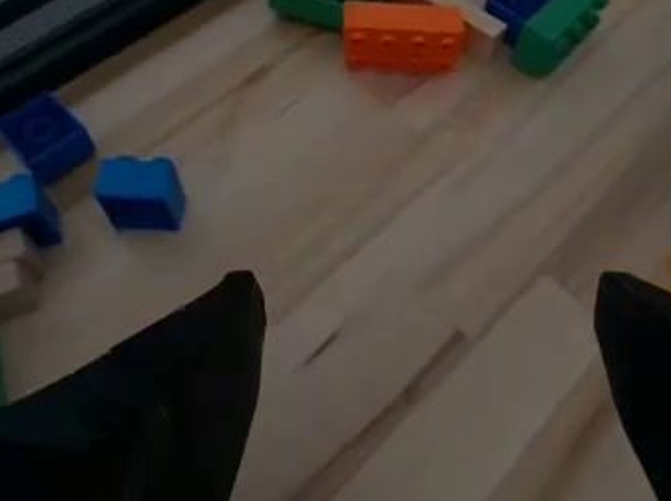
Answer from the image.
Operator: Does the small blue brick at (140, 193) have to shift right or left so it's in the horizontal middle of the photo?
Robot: right
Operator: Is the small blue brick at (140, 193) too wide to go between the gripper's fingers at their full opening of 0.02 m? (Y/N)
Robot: Y
